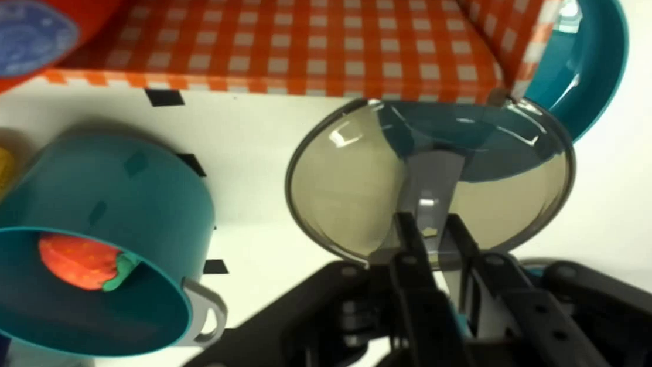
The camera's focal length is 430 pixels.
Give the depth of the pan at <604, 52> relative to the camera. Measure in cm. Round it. Approx. 20 centimetres
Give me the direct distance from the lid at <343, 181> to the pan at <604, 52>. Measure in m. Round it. Approx. 0.14 metres
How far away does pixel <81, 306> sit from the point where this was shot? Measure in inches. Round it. Approx. 11 inches
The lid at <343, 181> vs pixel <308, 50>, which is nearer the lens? Pixel <308, 50>
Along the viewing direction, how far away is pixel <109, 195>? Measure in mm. Approx. 210 millimetres
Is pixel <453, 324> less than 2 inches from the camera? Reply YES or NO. NO
